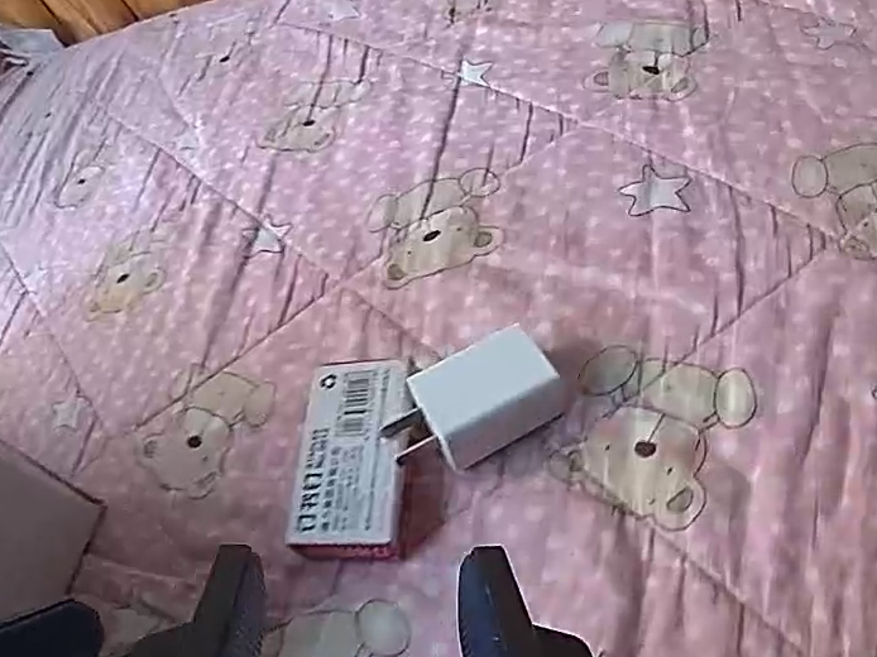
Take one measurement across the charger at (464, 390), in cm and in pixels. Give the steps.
Actual size ≈ 3.4 cm
Edges: (447, 357), (497, 450)
Size in pixels = √((497 − 447)² + (450 − 357)²) = 106 px
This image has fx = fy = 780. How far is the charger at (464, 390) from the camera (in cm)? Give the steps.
Distance from the camera = focal length × actual size / size in pixels = 780 × 3.4 / 106 = 25.0 cm
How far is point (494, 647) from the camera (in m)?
0.096
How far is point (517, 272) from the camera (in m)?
0.282
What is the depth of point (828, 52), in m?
0.269
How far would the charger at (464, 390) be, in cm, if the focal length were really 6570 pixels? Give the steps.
Distance from the camera = focal length × actual size / size in pixels = 6570 × 3.4 / 106 = 210.7 cm
